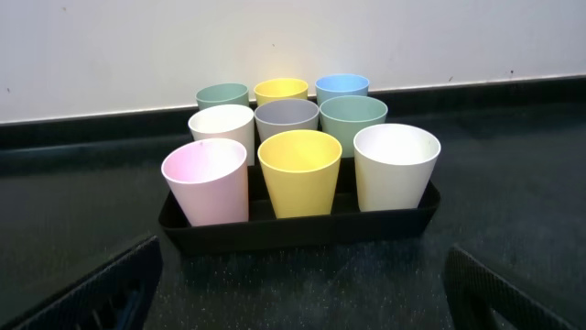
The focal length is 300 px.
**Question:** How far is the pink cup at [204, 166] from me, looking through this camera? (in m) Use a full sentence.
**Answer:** The camera sees the pink cup at [204, 166] at a depth of 0.30 m.

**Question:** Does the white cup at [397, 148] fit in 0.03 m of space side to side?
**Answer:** No

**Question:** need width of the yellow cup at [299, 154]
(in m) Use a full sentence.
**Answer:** The span of the yellow cup at [299, 154] from edge to edge is 0.07 m.

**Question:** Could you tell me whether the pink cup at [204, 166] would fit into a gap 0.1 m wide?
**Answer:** Yes

